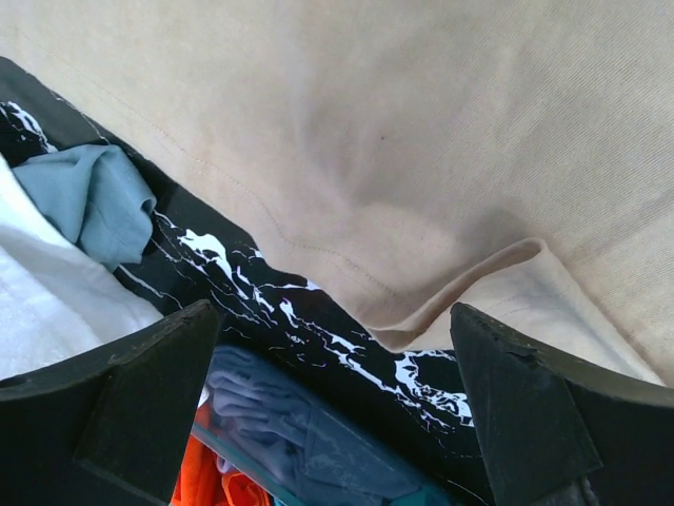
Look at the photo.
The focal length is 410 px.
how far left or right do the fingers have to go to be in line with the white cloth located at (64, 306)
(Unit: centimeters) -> 16.2 centimeters to the left.
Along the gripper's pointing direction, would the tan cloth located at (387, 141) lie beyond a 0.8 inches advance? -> Yes.
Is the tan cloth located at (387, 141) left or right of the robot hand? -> Right.
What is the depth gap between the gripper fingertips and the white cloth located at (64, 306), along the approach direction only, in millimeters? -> 51 millimeters.
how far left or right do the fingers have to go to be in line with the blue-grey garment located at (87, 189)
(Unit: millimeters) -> 155 millimeters to the left.
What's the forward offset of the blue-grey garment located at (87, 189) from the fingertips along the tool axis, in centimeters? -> 11.3 centimeters.
